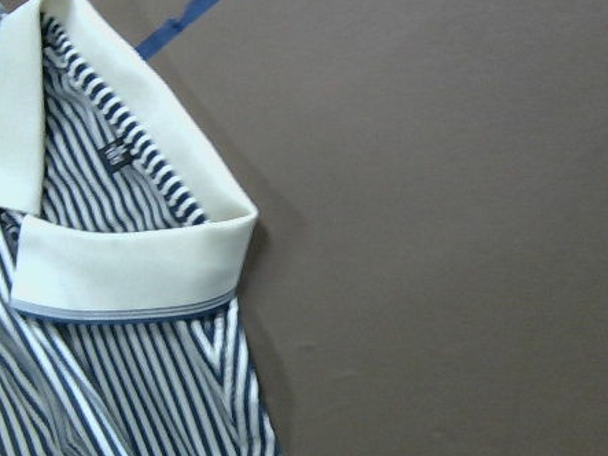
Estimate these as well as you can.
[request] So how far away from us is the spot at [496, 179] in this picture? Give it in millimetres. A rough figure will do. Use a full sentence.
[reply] Seen from the camera, the spot at [496, 179] lies at a depth of 247 millimeters.
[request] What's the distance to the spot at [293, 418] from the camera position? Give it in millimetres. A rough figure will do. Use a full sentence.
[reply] Measured from the camera, the spot at [293, 418] is 264 millimeters away.
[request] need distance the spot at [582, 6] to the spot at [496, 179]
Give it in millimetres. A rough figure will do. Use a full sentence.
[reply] A string stretched from the spot at [582, 6] to the spot at [496, 179] would measure 74 millimeters.
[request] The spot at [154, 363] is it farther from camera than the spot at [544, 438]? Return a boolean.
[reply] True
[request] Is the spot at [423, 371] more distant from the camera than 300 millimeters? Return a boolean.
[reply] False
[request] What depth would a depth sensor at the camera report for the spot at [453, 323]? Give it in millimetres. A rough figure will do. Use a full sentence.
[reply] Seen from the camera, the spot at [453, 323] lies at a depth of 246 millimeters.
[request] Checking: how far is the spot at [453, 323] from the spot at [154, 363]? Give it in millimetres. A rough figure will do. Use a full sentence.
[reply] The segment joining the spot at [453, 323] and the spot at [154, 363] has a length of 132 millimeters.
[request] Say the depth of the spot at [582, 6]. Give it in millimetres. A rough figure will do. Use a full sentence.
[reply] The spot at [582, 6] has a depth from the camera of 244 millimeters.
